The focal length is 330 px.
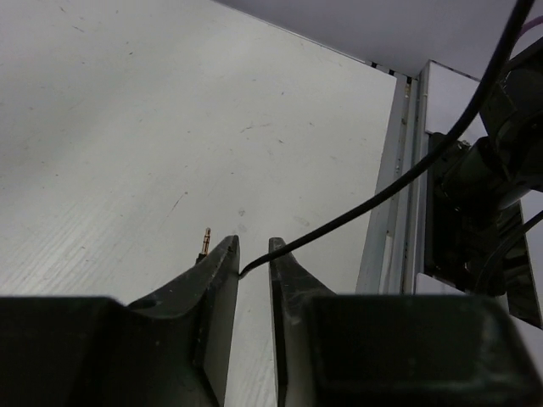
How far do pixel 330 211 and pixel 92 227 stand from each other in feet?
0.635

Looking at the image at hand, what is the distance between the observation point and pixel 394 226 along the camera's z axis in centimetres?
31.7

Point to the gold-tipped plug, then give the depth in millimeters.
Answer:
(205, 242), 251 millimeters

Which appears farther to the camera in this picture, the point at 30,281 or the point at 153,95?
the point at 153,95

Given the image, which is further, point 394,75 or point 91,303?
point 394,75

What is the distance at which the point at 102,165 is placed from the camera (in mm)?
271

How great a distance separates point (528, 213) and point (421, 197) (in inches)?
5.64

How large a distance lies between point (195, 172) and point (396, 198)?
205 mm

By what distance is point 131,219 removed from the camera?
0.249m

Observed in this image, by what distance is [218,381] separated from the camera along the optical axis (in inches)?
3.43

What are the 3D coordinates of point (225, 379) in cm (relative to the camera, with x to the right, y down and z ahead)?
(-1.2, 5.2, 10.0)

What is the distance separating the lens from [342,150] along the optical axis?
1.161 ft

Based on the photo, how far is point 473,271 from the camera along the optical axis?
0.289 meters

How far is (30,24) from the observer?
0.357 metres

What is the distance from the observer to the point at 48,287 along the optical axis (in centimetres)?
20.7

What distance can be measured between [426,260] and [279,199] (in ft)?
0.451

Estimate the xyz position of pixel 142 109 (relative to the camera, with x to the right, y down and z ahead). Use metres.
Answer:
(-0.118, -0.094, 0.320)

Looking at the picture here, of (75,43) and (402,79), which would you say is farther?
(402,79)

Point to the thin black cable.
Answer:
(399, 182)
